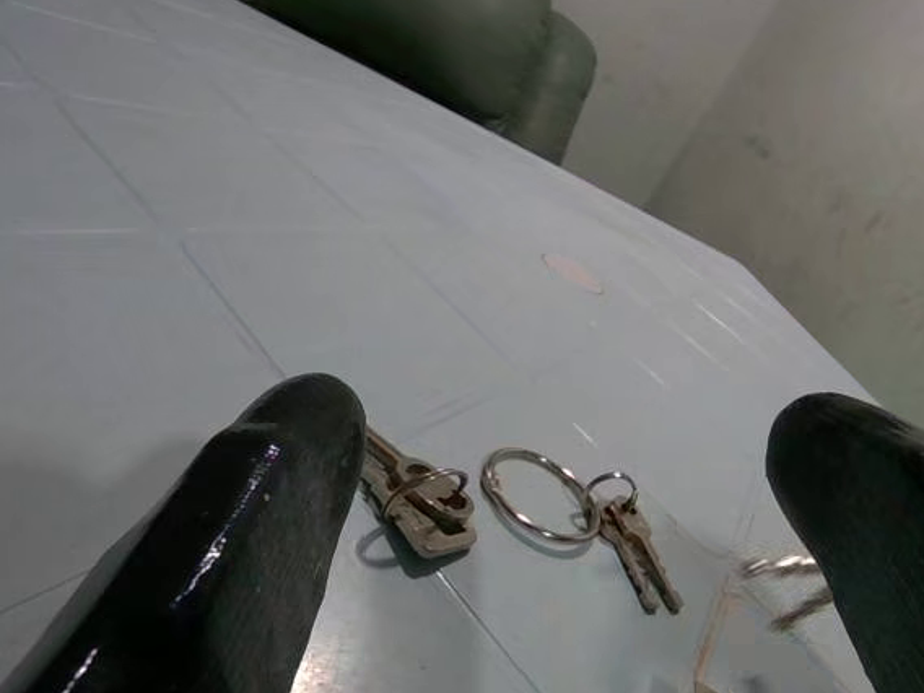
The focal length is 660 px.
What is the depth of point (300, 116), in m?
0.437
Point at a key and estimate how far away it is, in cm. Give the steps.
Location: (623, 524)
Endpoints: (609, 501), (671, 612)
Apparent span = sqrt((671 - 609)^2 + (612 - 501)^2) = 127 px
Actual span ≈ 4.0 cm
Distance from the camera = focal length * actual span / apparent span = 660 * 4.0 / 127 = 20.8 cm
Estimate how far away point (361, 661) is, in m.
0.135
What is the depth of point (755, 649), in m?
0.207
